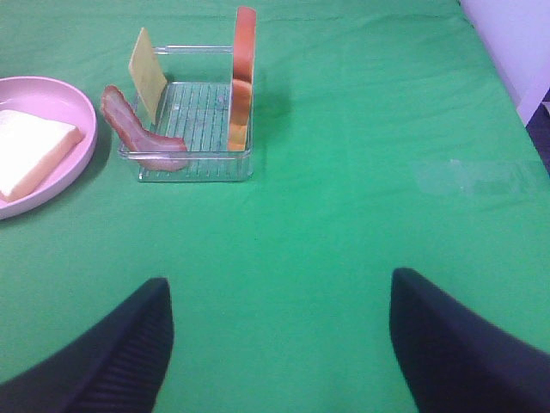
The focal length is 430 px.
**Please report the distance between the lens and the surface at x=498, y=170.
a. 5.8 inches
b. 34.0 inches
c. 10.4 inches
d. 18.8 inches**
d.

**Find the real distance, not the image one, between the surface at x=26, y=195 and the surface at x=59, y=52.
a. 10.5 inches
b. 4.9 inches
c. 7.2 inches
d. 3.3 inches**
a.

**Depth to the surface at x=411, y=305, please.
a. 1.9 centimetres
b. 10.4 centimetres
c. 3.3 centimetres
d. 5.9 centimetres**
b.

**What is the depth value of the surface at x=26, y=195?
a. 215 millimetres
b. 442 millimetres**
b.

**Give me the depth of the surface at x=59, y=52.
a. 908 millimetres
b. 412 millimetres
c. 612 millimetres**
c.

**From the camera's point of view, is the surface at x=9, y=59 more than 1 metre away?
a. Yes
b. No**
b.

